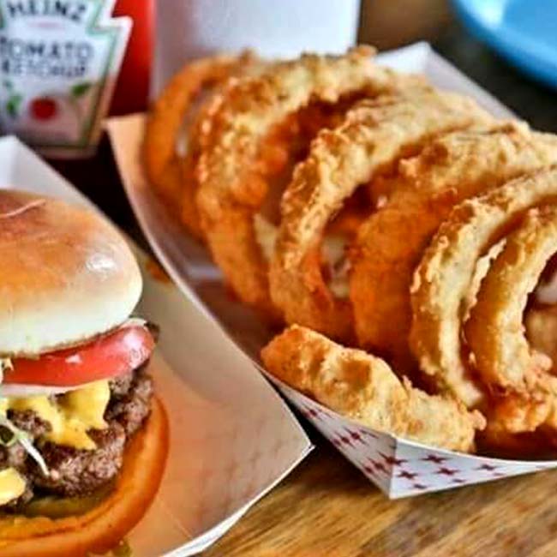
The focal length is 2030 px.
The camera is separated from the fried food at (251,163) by 72.8 centimetres.
